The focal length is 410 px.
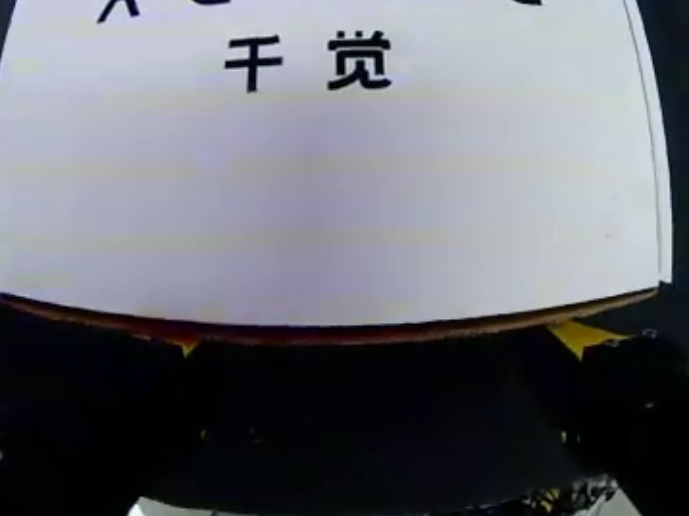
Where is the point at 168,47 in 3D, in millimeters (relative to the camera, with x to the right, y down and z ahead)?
(-41, -45, 77)

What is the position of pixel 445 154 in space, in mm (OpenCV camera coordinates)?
(21, -21, 80)

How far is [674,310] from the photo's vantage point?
0.13 metres

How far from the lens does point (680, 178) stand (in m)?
0.12

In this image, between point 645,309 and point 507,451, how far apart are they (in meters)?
0.08

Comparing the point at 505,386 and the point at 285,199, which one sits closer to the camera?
the point at 285,199

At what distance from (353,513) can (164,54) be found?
0.16 metres

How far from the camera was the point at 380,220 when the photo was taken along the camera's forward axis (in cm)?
8.1

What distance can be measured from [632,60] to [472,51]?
47 millimetres

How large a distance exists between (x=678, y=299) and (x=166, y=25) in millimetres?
200

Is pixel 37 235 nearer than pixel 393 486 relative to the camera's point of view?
Yes

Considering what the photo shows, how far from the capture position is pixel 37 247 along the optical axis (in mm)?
84

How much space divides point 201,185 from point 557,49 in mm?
87

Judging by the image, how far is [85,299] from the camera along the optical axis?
0.273ft

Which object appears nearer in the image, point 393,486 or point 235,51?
point 235,51

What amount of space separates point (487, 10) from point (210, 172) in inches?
2.83

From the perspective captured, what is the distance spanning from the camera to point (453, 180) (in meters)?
0.08

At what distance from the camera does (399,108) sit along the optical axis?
0.258ft

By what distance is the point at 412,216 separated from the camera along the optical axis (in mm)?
81

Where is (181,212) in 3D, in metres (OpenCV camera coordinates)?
(-0.034, -0.008, 0.080)

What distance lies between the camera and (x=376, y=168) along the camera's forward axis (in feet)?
0.26
